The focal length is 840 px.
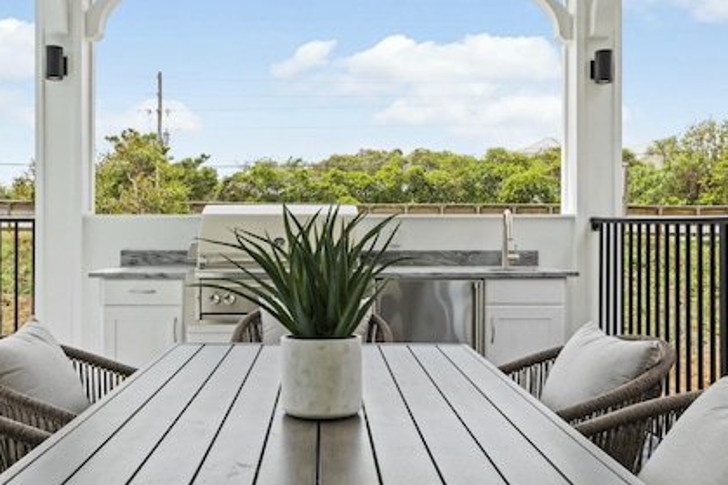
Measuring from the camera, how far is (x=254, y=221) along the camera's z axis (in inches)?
175

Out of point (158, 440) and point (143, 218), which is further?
point (143, 218)

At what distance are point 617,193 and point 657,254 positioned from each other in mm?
953

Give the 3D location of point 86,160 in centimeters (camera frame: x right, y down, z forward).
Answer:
(-162, -47, 484)

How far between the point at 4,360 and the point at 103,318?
229cm

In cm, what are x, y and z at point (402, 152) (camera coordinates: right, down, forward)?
(27, -63, 591)

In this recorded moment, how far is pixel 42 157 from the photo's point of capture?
464 cm

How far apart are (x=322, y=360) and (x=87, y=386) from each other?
1330mm

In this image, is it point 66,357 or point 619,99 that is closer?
point 66,357

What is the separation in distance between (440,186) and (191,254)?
1.86 m

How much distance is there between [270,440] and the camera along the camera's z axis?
1.48 m

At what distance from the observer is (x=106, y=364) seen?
2.58 metres

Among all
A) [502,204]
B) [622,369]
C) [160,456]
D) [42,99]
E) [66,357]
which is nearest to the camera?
[160,456]

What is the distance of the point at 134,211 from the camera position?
5.20m

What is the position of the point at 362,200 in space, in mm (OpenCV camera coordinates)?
(-14, -287, 5810)

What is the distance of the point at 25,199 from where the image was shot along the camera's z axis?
7699 millimetres

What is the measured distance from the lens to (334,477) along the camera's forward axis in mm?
1268

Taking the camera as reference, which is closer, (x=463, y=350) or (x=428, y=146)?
(x=463, y=350)

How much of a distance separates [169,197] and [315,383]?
12.7 feet

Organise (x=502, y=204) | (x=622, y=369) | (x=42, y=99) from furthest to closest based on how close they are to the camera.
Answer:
1. (x=502, y=204)
2. (x=42, y=99)
3. (x=622, y=369)

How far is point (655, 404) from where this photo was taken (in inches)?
72.0

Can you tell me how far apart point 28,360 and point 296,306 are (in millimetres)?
896

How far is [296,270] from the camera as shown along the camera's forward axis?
163 cm
